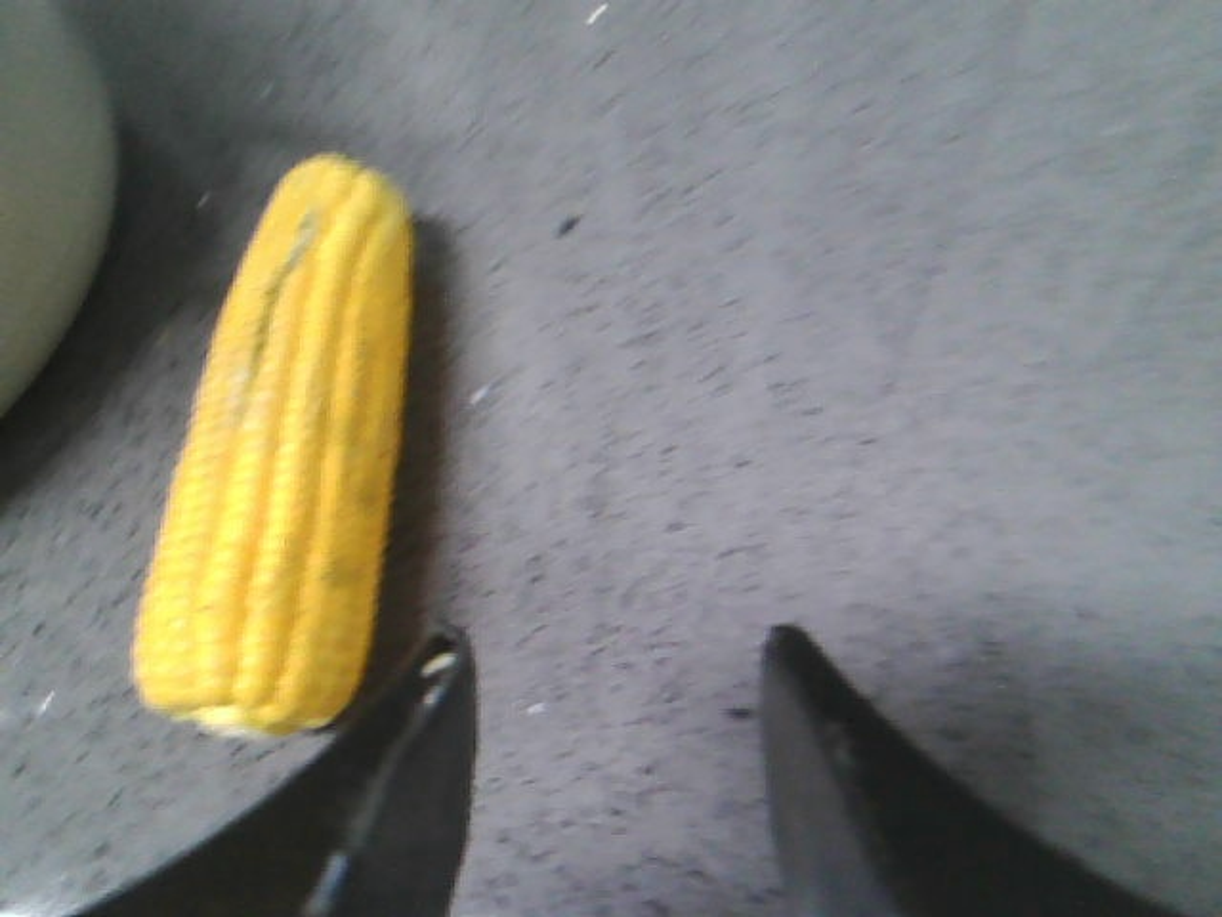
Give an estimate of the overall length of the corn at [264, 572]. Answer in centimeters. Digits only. 14.6
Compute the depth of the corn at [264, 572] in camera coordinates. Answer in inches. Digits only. 7.7
